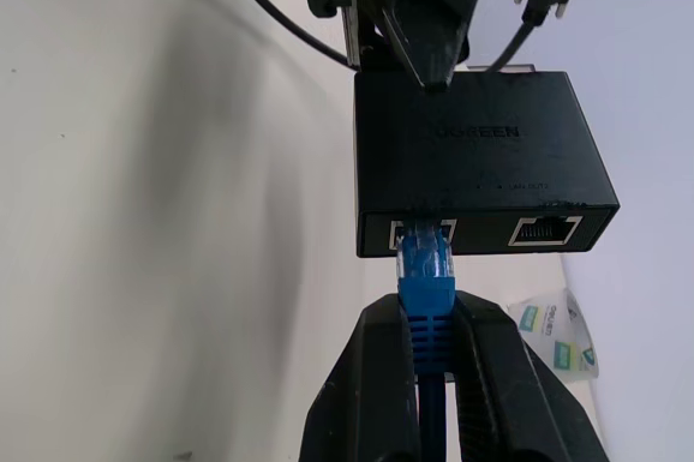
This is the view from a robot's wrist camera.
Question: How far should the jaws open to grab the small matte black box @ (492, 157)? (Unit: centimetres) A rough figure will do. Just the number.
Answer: 6

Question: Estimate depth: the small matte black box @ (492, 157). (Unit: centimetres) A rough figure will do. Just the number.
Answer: 11

